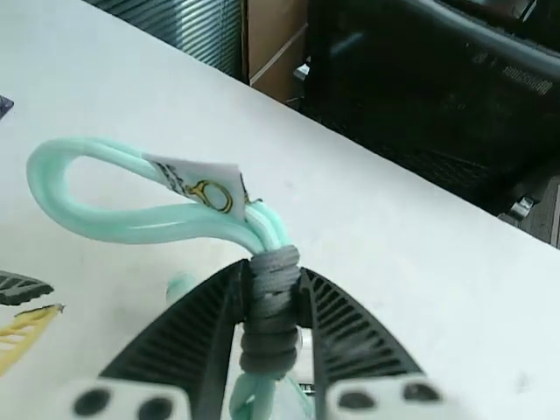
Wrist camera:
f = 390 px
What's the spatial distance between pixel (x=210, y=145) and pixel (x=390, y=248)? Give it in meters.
About 0.261 m, straight-line.
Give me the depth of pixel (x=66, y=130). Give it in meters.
0.475 m, roughly.
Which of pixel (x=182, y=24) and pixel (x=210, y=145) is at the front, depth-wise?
It looks like pixel (x=210, y=145) is nearer.
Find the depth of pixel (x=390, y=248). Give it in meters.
I'd say 0.475 m.
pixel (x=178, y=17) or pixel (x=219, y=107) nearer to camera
The nearer one is pixel (x=219, y=107).
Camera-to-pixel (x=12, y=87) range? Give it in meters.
I'd say 0.497 m.
